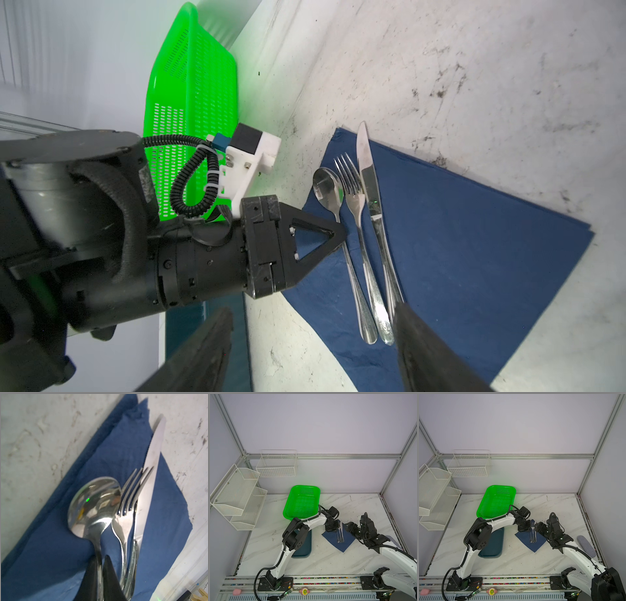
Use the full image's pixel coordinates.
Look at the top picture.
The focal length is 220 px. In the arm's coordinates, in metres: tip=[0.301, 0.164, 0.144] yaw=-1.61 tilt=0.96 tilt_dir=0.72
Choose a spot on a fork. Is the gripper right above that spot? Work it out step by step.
Fork: at (354, 201)
Where the gripper would land: (411, 274)
Offset right in the image: about -0.050 m
Offset up in the image: about 0.061 m
Image right, in the arm's axes = (cos(yaw), sin(yaw)) = (cos(-1.61), sin(-1.61)) = (-0.039, -0.999)
Image up, in the arm's axes = (-sin(yaw), cos(yaw)) = (0.999, -0.039)
Move = offset right * image right + offset up * image up = -0.050 * (-0.039, -0.999) + 0.061 * (0.999, -0.039) = (0.063, 0.048) m
Goal = tip + move = (0.301, 0.164) + (0.063, 0.048) = (0.364, 0.212) m
Distance to move = sqrt(0.063^2 + 0.048^2) = 0.079 m
Lined up (within 0.02 m)? 0.079 >= 0.02, so no
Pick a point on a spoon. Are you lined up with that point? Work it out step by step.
Spoon: at (327, 189)
Where the gripper would land: (411, 274)
Offset right in the image: about -0.078 m
Offset up in the image: about 0.074 m
Image right, in the arm's axes = (cos(yaw), sin(yaw)) = (cos(-1.61), sin(-1.61)) = (-0.039, -0.999)
Image up, in the arm's axes = (-sin(yaw), cos(yaw)) = (0.999, -0.039)
Move = offset right * image right + offset up * image up = -0.078 * (-0.039, -0.999) + 0.074 * (0.999, -0.039) = (0.077, 0.075) m
Goal = tip + move = (0.301, 0.164) + (0.077, 0.075) = (0.378, 0.239) m
Distance to move = sqrt(0.077^2 + 0.075^2) = 0.107 m
Lined up (within 0.02 m)? 0.107 >= 0.02, so no
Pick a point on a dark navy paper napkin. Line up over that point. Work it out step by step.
Dark navy paper napkin: at (457, 238)
Where the gripper would land: (411, 274)
Offset right in the image: about 0.035 m
Offset up in the image: about 0.027 m
Image right, in the arm's axes = (cos(yaw), sin(yaw)) = (cos(-1.61), sin(-1.61)) = (-0.039, -0.999)
Image up, in the arm's axes = (-sin(yaw), cos(yaw)) = (0.999, -0.039)
Move = offset right * image right + offset up * image up = 0.035 * (-0.039, -0.999) + 0.027 * (0.999, -0.039) = (0.026, -0.036) m
Goal = tip + move = (0.301, 0.164) + (0.026, -0.036) = (0.327, 0.128) m
Distance to move = sqrt(0.026^2 + (-0.036)^2) = 0.044 m
Lined up before the move (within 0.02 m)? 0.044 >= 0.02, so no
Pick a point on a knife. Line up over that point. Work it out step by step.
Knife: at (367, 170)
Where the gripper would land: (411, 274)
Offset right in the image: about -0.035 m
Offset up in the image: about 0.089 m
Image right, in the arm's axes = (cos(yaw), sin(yaw)) = (cos(-1.61), sin(-1.61)) = (-0.039, -0.999)
Image up, in the arm's axes = (-sin(yaw), cos(yaw)) = (0.999, -0.039)
Move = offset right * image right + offset up * image up = -0.035 * (-0.039, -0.999) + 0.089 * (0.999, -0.039) = (0.090, 0.031) m
Goal = tip + move = (0.301, 0.164) + (0.090, 0.031) = (0.391, 0.195) m
Distance to move = sqrt(0.090^2 + 0.031^2) = 0.095 m
Lined up before the move (within 0.02 m)? 0.095 >= 0.02, so no
